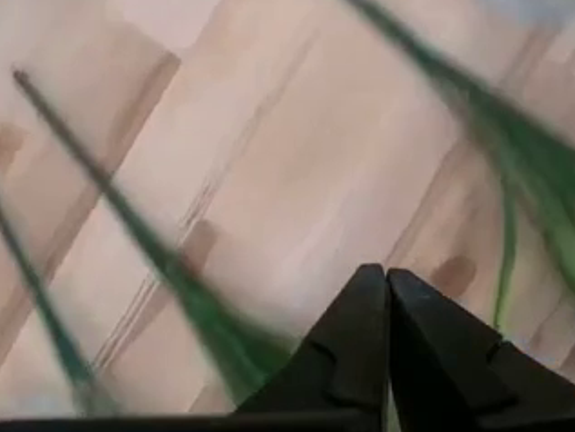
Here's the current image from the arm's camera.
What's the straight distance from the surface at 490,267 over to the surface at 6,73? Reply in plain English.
The surface at 6,73 lies at a distance from the surface at 490,267 of about 9.3 in.

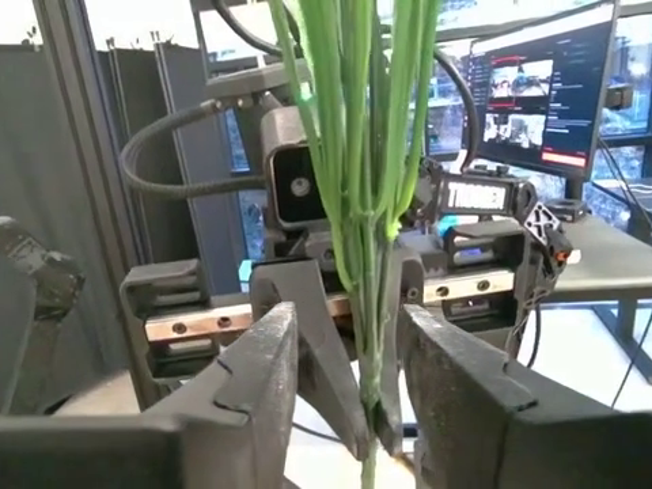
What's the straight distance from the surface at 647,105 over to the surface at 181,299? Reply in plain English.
The surface at 181,299 lies at a distance from the surface at 647,105 of about 143.3 in.

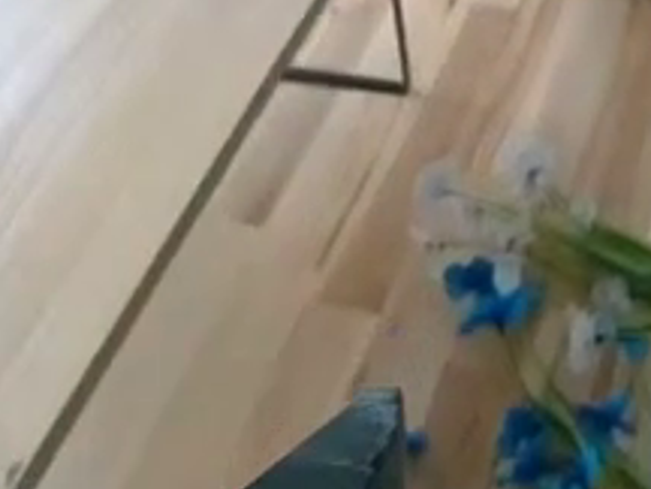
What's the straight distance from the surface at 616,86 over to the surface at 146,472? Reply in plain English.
The surface at 146,472 lies at a distance from the surface at 616,86 of about 15.1 in.

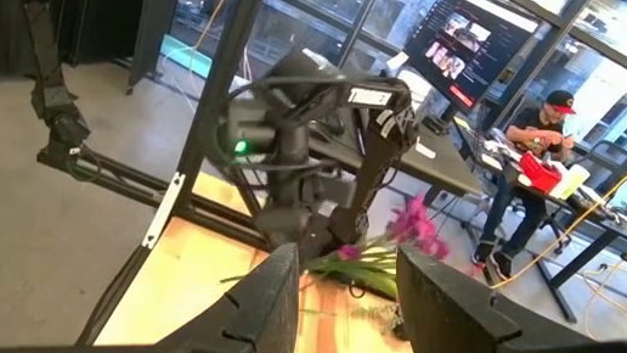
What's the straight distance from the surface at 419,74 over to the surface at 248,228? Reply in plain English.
The surface at 248,228 lies at a distance from the surface at 419,74 of about 36.8 in.

